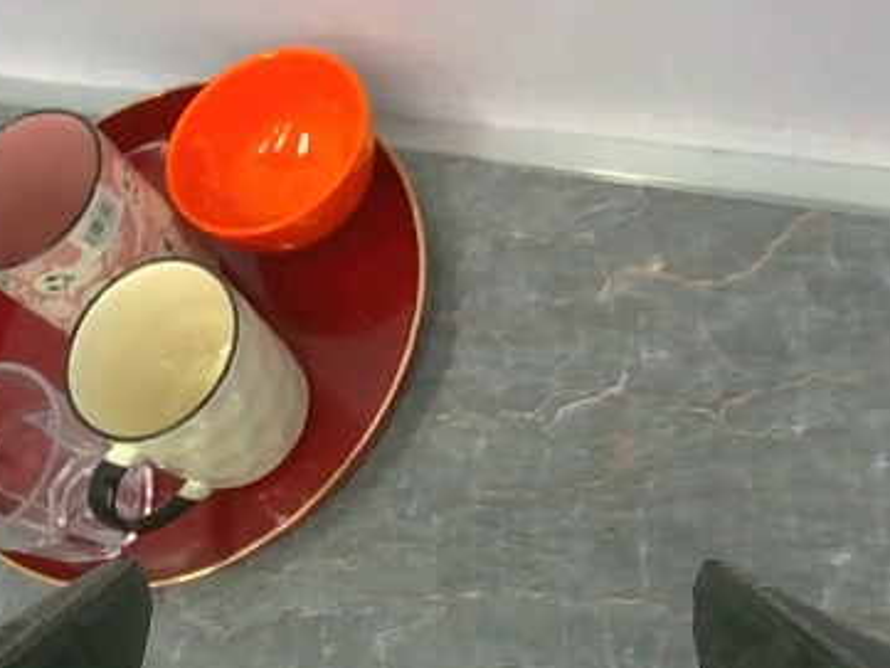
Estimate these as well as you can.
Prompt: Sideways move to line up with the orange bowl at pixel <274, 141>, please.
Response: Left 7.9 centimeters

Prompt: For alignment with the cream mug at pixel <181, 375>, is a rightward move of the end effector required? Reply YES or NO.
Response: NO

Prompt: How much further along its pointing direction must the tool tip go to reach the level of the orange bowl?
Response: ~37.7 centimeters

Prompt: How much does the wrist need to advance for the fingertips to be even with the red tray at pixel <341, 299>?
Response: ~30.8 centimeters

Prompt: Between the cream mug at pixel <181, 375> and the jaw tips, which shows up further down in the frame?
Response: The jaw tips

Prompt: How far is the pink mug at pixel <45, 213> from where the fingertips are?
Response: ~35.2 centimeters

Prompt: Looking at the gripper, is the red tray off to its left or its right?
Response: Left

